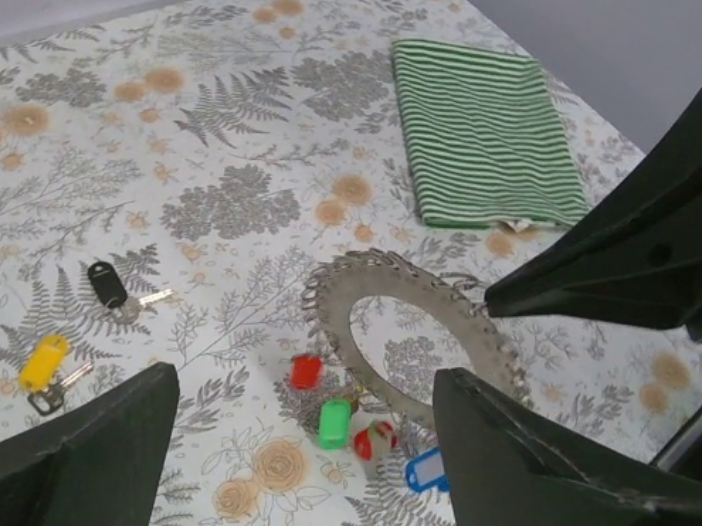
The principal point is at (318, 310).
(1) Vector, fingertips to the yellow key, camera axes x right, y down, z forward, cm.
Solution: (-20.1, 1.4, 27.2)
